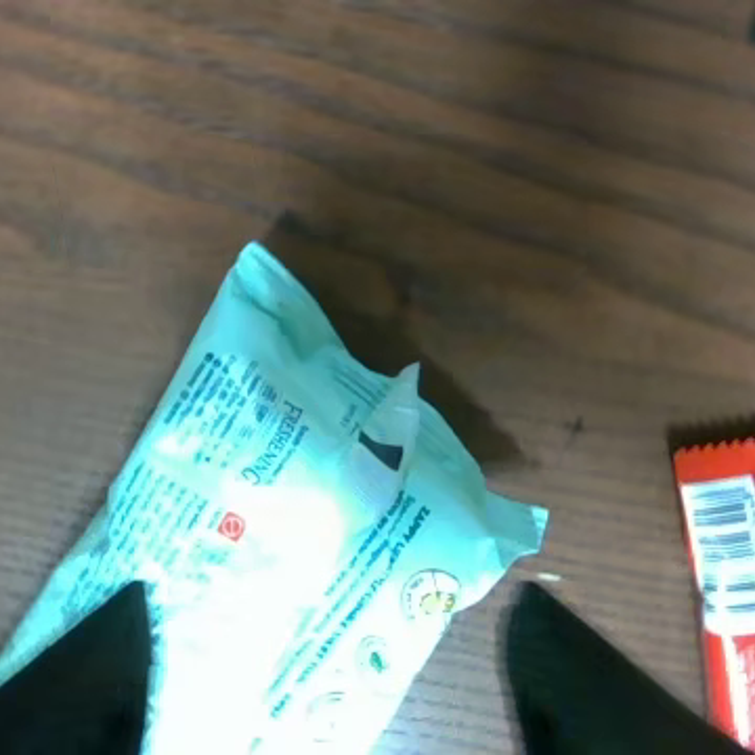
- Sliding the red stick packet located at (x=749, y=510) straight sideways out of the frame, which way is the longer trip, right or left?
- left
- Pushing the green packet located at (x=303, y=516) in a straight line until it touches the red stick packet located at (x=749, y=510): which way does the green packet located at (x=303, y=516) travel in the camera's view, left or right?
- right
